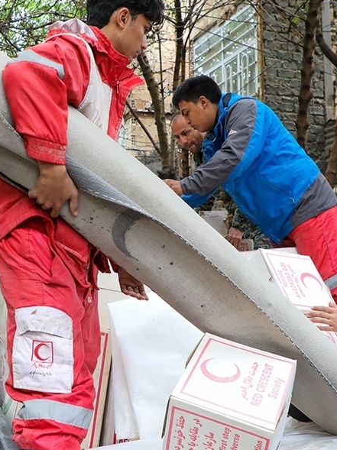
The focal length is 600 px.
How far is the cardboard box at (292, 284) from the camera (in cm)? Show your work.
Endpoints: (270, 249), (307, 312)
Actual size ≈ 30.0 cm
Apparent size = √((307 - 270)² + (312 - 249)²) = 73 px
Distance from the camera = focal length · actual size / apparent size = 600 · 30.0 / 73 = 246.6 cm
